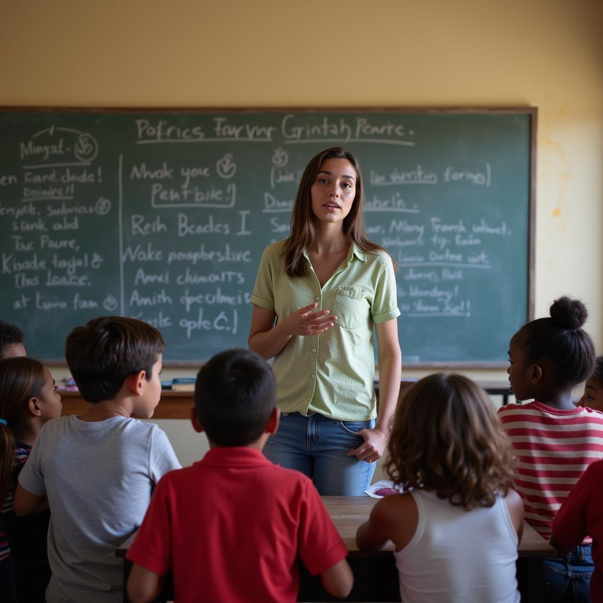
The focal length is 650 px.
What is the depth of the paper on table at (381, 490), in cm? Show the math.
Endpoints: (366, 495), (399, 485)
Actual size ≈ 10.5 cm
Apparent size = √((399 − 366)² + (495 − 485)²) = 34 px
Depth = focal length × actual size / apparent size = 650 × 10.5 / 34 = 200.7 cm
